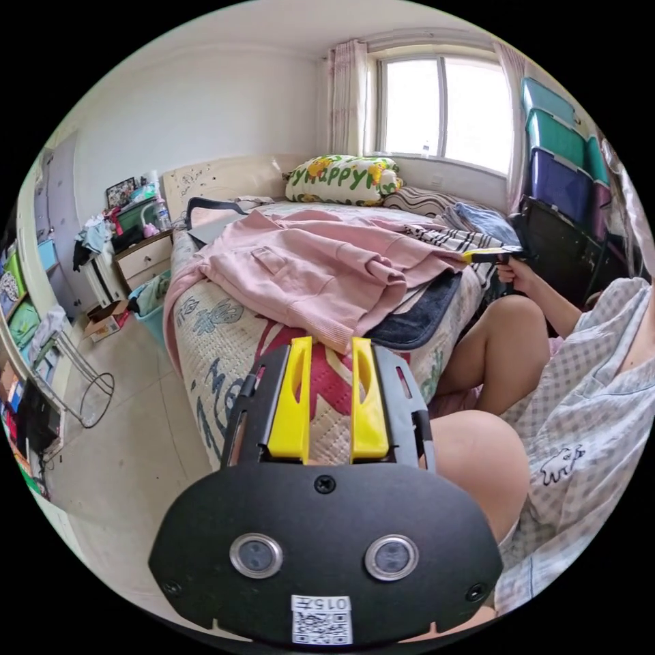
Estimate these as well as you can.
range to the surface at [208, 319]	277 millimeters
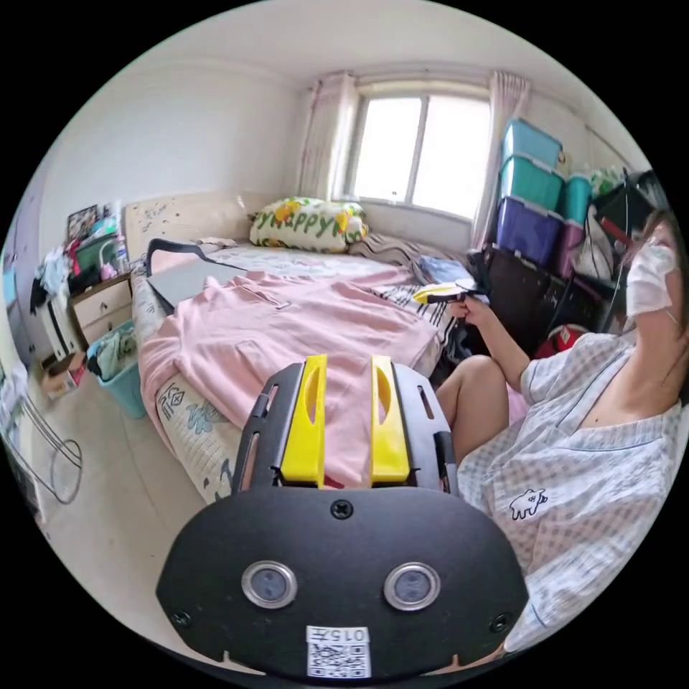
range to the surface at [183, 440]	261 millimeters
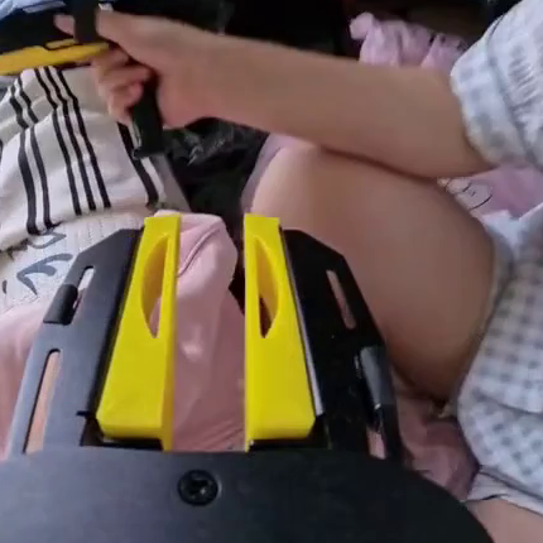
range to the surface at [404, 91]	246 millimeters
